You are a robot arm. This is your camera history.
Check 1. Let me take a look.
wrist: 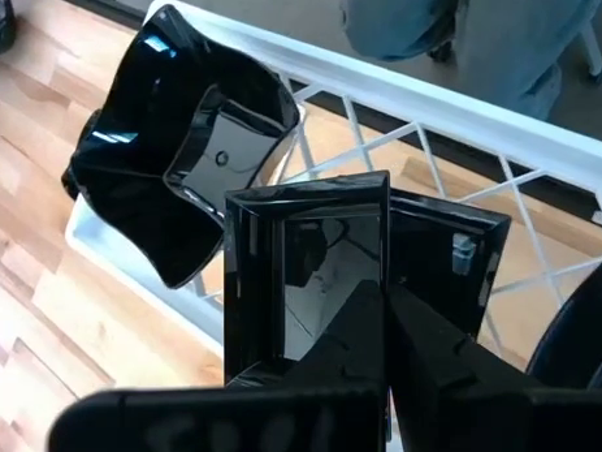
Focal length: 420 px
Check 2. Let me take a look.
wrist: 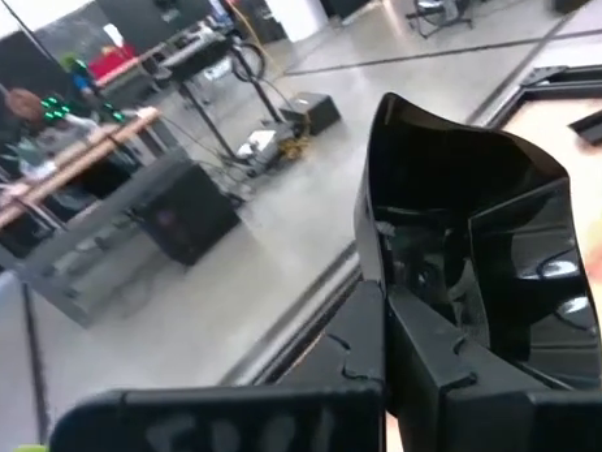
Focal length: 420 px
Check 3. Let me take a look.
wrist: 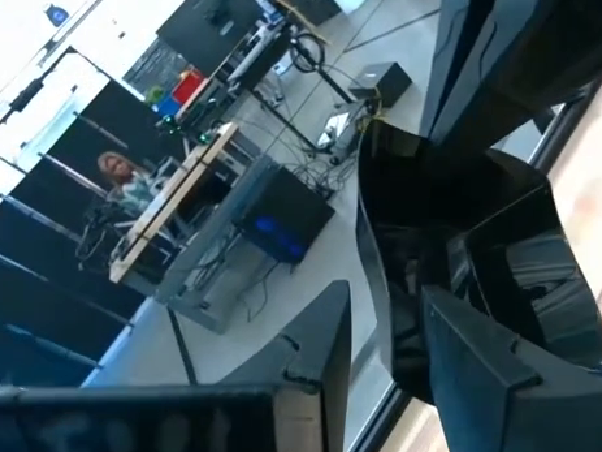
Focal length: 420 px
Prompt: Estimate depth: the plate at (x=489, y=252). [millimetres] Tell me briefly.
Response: I'd say 146 millimeters.

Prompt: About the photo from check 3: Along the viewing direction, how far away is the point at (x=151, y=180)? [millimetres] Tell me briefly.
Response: Estimated at 3152 millimeters.

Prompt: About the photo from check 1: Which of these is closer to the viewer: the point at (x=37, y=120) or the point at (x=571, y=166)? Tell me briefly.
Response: The closer one is the point at (x=571, y=166).

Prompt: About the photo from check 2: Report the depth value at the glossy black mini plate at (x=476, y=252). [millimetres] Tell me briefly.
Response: Roughly 150 millimeters from the viewpoint.

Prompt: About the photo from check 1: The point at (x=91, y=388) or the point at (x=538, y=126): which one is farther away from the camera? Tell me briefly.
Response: I'd go with the point at (x=91, y=388).

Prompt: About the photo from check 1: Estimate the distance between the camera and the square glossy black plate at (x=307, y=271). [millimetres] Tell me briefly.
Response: Depth: 130 millimeters.

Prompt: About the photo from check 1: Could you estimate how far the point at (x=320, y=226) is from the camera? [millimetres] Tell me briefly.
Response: It's 128 millimeters away.

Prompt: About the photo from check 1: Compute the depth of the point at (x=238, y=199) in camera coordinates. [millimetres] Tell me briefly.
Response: About 125 millimeters.

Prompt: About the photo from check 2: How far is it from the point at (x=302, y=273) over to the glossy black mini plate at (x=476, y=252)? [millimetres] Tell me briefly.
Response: About 2028 millimeters apart.

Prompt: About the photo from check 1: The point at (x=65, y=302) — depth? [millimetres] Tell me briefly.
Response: Somewhere near 475 millimeters.

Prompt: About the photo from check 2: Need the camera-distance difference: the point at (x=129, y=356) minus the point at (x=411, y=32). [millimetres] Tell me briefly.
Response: Looks like -1947 millimeters.

